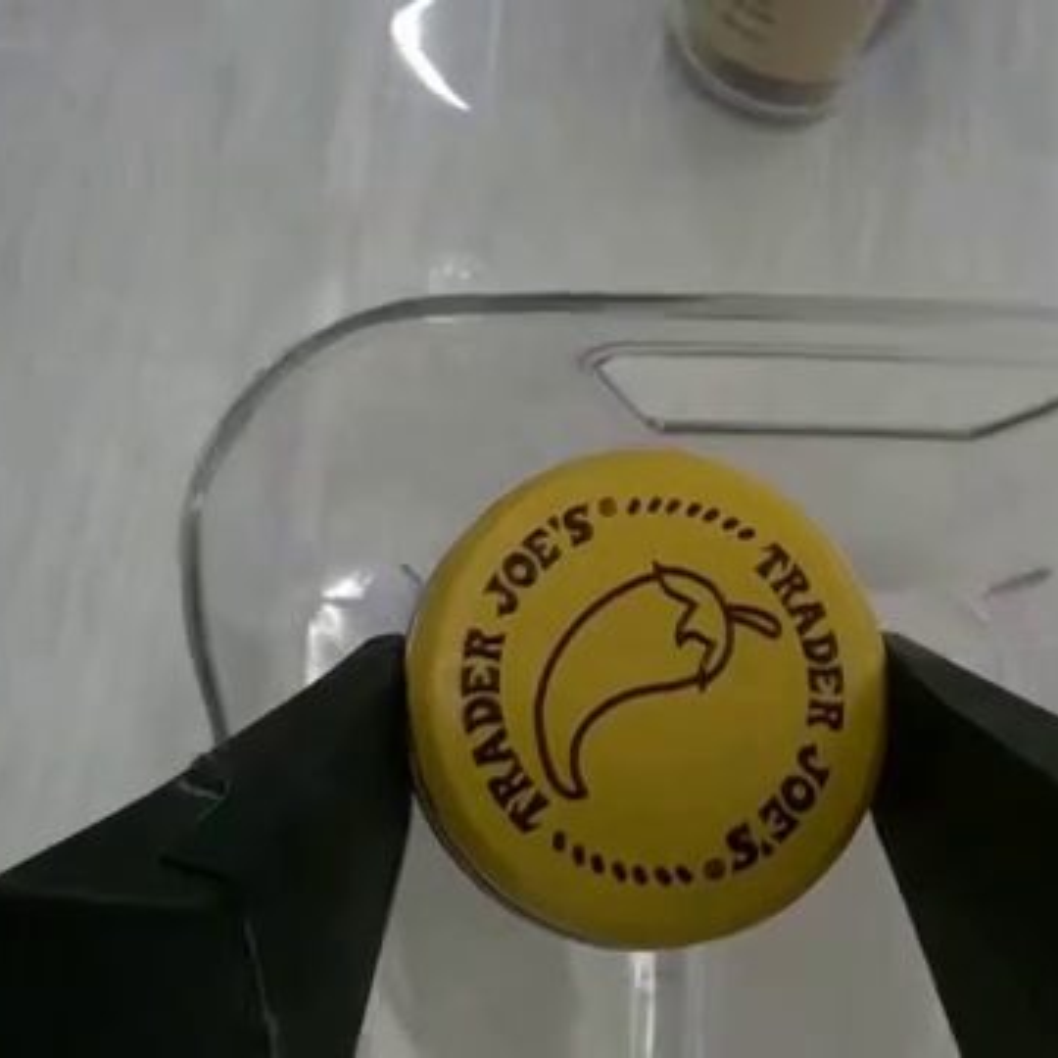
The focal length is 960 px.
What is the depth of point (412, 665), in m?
0.09
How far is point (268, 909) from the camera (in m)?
0.06
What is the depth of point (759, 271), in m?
0.24
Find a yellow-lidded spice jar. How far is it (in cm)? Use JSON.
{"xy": [642, 697], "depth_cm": 9.4}
